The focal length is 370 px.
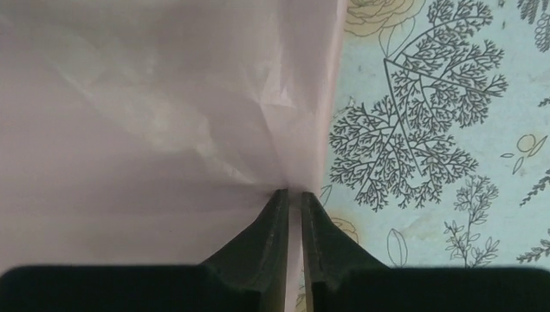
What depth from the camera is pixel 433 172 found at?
0.146 m

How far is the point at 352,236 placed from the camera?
0.518 feet

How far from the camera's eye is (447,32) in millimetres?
127

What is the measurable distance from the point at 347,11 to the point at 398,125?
0.046 m

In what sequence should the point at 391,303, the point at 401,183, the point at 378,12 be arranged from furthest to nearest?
the point at 401,183, the point at 378,12, the point at 391,303

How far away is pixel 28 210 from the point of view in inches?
6.16

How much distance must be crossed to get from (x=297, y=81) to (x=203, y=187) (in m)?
0.055

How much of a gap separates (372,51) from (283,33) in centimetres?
3.3

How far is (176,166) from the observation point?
0.144 meters

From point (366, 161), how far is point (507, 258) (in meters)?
0.082

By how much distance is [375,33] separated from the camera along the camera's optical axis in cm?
12.8

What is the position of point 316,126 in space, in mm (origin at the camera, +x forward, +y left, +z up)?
(137, -16, 11)

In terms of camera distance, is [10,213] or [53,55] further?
[10,213]

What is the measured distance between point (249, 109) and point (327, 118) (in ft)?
0.096

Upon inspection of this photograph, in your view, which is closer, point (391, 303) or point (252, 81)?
point (391, 303)

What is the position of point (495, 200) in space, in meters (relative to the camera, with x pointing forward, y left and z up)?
(0.149, -0.093, -0.019)

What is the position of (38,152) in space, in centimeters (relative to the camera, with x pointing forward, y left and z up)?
(14.5, 8.8, 0.1)

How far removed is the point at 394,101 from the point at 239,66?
0.058 metres

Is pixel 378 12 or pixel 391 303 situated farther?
pixel 378 12

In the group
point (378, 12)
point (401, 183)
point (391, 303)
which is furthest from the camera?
point (401, 183)

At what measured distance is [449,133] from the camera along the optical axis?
14.0 cm

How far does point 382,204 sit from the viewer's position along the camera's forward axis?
0.499 feet

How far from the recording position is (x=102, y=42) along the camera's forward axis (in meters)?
0.130
